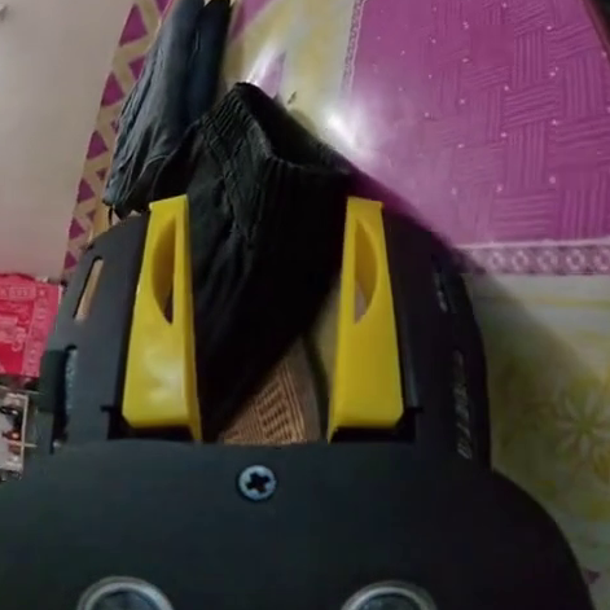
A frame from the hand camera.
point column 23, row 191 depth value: 203 centimeters
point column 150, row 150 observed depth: 39 centimeters
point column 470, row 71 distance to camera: 13 centimeters
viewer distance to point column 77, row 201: 223 centimeters
